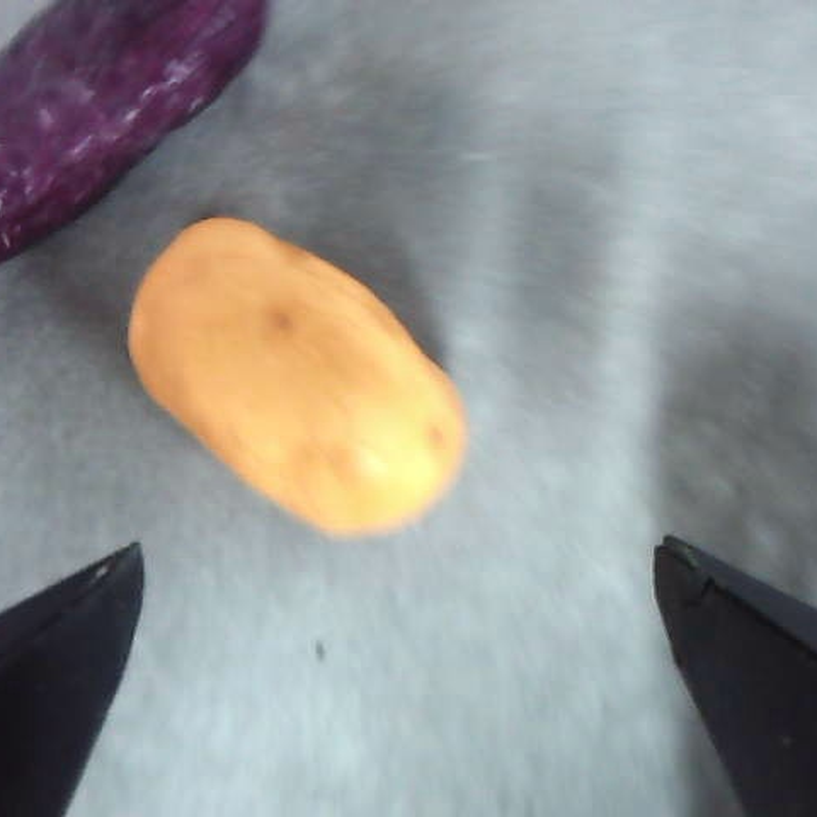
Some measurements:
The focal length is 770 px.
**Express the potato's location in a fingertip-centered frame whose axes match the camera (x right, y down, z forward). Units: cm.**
[-2.5, -3.6, 5.1]

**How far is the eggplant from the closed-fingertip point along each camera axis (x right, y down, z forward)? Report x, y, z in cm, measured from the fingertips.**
[-9.2, -9.3, 6.3]

